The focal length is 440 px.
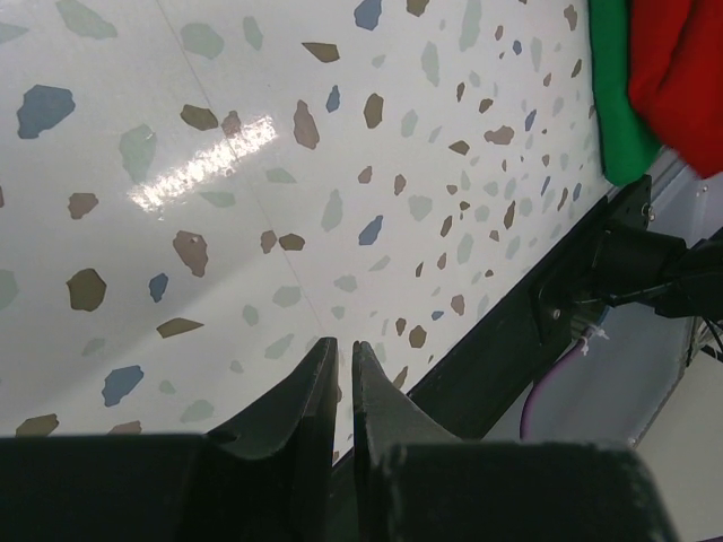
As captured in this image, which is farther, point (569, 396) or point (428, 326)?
point (569, 396)

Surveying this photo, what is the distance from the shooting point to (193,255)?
7.02 inches

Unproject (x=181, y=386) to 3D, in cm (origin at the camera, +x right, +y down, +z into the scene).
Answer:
(-8.2, 4.9, 19.2)

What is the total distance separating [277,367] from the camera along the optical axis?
223 millimetres

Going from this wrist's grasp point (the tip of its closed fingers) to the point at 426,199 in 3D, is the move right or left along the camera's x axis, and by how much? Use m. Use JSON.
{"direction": "right", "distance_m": 0.042}

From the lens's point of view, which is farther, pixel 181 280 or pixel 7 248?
pixel 181 280

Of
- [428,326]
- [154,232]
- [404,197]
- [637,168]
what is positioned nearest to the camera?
[154,232]

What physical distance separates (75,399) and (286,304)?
9.3cm

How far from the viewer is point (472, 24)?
23.7 centimetres

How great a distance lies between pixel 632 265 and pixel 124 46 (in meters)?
0.379

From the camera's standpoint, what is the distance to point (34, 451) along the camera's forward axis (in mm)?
32

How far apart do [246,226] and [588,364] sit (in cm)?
44.2

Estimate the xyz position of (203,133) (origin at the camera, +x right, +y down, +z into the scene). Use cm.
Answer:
(-6.3, -5.4, 16.6)

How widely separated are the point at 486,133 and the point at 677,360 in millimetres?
740

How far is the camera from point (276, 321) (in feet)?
0.701

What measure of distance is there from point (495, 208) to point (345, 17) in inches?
6.41

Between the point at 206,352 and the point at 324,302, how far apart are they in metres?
0.064

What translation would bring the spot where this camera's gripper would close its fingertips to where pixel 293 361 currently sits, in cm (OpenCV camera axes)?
(-3.1, 2.1, 8.0)

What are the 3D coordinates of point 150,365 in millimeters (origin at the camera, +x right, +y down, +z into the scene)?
(-90, 37, 180)

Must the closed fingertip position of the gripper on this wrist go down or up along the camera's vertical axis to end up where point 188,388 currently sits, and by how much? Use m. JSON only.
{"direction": "down", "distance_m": 0.026}

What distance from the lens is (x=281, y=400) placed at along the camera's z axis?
9.1 centimetres

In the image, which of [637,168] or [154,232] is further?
[637,168]

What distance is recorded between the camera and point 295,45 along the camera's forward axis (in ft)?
0.586

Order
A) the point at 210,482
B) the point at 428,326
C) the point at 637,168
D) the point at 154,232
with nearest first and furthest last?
the point at 210,482, the point at 154,232, the point at 428,326, the point at 637,168

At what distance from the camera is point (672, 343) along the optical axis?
718 millimetres

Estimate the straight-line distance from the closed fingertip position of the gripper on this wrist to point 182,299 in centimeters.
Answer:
7.7

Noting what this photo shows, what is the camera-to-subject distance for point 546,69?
291mm
